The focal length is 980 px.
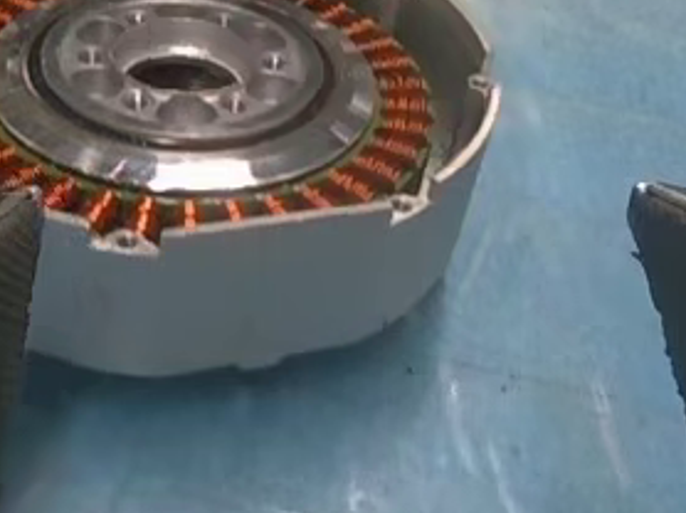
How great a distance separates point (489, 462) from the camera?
0.14 meters

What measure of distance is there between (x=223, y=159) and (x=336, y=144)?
0.65 inches

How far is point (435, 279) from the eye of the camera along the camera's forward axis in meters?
0.15

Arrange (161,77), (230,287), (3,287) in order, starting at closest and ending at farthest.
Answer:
(3,287) → (230,287) → (161,77)

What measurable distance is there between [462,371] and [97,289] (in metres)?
0.06

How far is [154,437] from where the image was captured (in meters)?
0.13

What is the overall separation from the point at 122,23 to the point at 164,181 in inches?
1.49

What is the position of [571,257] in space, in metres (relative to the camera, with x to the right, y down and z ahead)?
(0.039, 0.000, 0.174)

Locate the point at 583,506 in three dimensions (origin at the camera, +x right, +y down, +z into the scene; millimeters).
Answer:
(31, 32, 136)

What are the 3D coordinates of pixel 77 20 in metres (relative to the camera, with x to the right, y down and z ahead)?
(-0.041, -0.037, 0.147)

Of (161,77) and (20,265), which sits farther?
(161,77)

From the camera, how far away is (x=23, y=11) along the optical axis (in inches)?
5.84

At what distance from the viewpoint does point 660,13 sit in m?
0.26

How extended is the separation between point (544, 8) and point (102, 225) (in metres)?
0.16

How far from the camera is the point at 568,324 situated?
6.34 inches

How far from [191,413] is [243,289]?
0.078ft

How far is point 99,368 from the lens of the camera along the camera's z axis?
126mm

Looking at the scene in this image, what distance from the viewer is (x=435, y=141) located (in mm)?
156

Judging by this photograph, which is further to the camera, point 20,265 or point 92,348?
point 92,348

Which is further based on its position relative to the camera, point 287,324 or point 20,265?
point 287,324

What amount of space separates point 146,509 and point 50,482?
0.01 m

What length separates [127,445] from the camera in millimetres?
129

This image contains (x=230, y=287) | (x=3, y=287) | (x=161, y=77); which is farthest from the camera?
(x=161, y=77)
